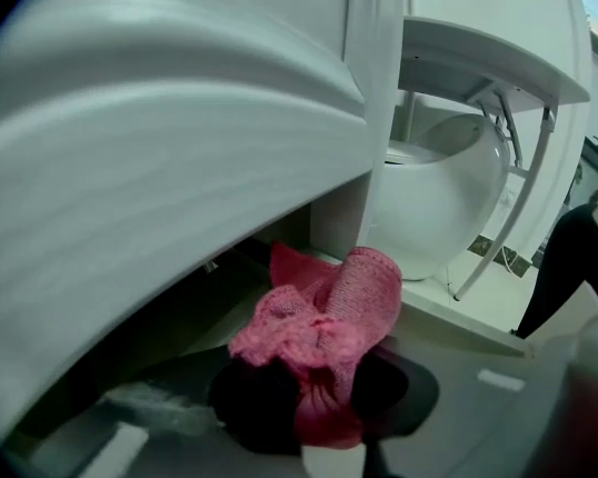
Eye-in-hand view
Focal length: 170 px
1. Nearer to camera: the surface at (349, 358), or the surface at (386, 198)?
surface at (349, 358)
2. What's the z-distance of the surface at (382, 354) from the camera? Answer in m. Just the number.
0.060
3. The surface at (435, 169) is how far from the camera? Answer in m. Just the number.
0.317
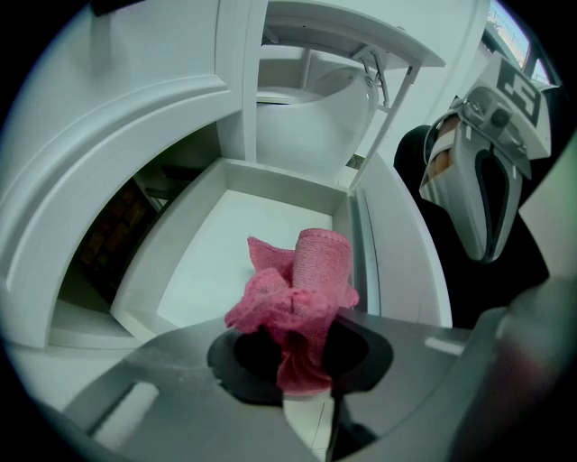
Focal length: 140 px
4. Nearer to camera: the surface at (371, 284), or the surface at (273, 158)?
surface at (371, 284)
5. What's the z-distance of the surface at (248, 206) from the camera? Answer in m. Just the number.
0.228
6. The surface at (384, 163) is how far from the camera? Answer in m. Just the number.
0.133
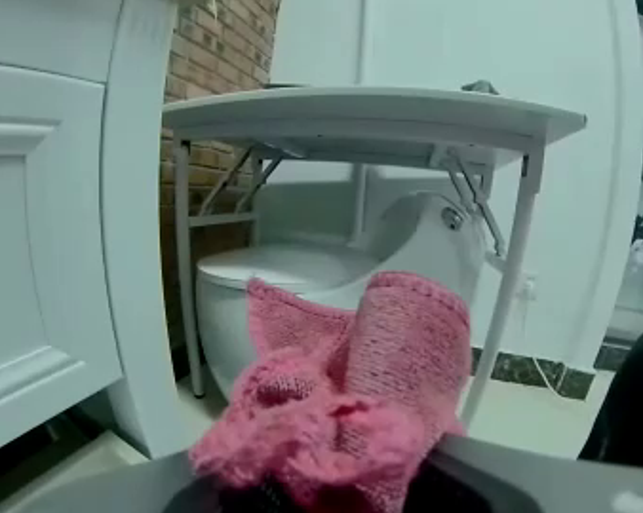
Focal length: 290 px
7. Nearer to camera: the surface at (90, 208), or the surface at (360, 409)?
surface at (360, 409)
8. What's the z-distance of the surface at (242, 141) from the camera? Answer in m. Just the number.
0.656
9. The surface at (217, 18) is how far from the camera? Answer in m. Just the number.
0.772
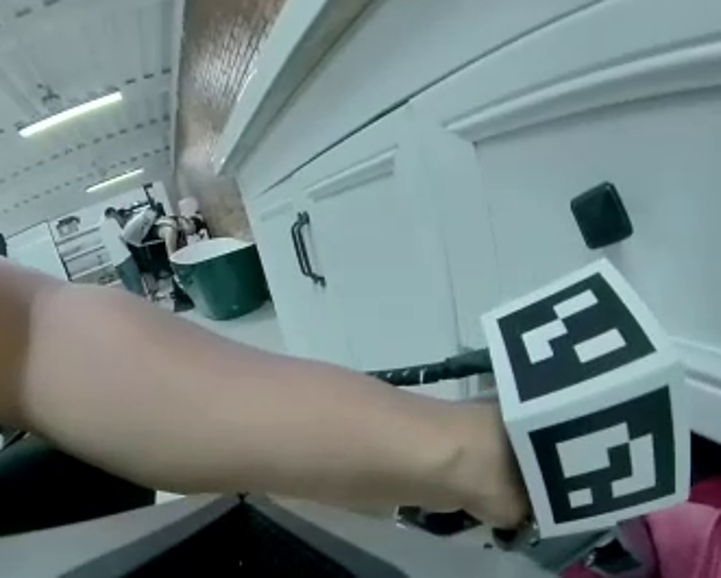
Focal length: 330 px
10. Nearer to camera: the surface at (334, 97), or the surface at (395, 138)?
surface at (395, 138)
11. What's the z-distance of the surface at (330, 88) from the camera? Answer in m. Just the number.
0.359
12. The surface at (388, 365) is how far from the camera? Answer in m. Just the number.
0.463
